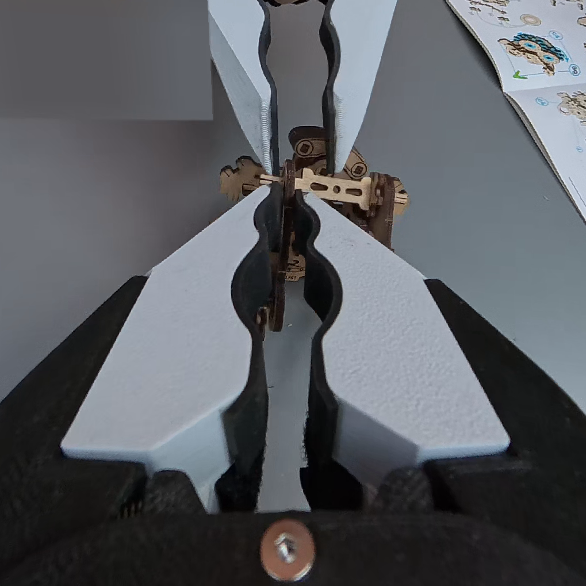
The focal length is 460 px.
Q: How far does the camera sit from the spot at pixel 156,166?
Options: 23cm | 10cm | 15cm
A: 23cm
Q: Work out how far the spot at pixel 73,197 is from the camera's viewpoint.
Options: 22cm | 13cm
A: 22cm
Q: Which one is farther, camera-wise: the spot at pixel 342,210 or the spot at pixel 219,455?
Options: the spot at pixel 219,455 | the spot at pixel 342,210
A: the spot at pixel 342,210
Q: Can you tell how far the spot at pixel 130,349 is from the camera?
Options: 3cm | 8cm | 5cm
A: 8cm
